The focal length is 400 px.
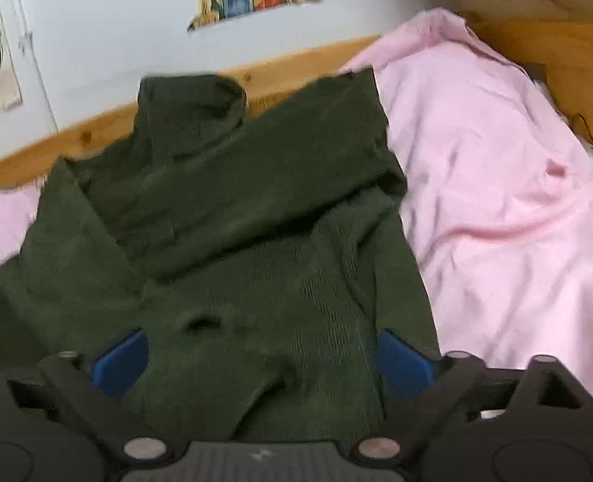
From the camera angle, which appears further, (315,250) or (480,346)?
(315,250)

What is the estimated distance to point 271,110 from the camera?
0.478 metres

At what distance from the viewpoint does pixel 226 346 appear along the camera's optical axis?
1.025ft

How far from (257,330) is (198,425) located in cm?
9.7

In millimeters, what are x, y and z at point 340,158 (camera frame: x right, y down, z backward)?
(44, -82, -395)

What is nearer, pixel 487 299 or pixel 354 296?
pixel 487 299

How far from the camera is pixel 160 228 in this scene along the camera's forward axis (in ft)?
1.518

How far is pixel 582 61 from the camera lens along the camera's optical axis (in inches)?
12.41

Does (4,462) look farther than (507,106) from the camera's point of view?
No

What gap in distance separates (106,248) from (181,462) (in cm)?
46.4

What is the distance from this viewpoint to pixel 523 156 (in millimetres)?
317

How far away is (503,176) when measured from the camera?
312 millimetres

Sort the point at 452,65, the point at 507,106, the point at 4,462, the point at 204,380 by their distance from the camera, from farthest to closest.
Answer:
1. the point at 452,65
2. the point at 507,106
3. the point at 204,380
4. the point at 4,462

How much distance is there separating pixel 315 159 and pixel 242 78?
0.247 metres

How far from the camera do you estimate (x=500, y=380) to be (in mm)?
80

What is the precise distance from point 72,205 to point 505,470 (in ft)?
1.999

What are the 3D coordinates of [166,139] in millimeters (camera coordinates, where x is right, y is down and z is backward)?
(-183, -145, -534)

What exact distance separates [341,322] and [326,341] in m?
0.021

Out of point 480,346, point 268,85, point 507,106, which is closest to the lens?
point 480,346

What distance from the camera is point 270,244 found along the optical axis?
0.395m

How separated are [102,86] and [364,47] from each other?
0.459m

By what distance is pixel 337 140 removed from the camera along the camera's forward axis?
0.413 metres

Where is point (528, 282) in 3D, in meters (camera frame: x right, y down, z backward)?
(0.155, 0.027, -0.233)
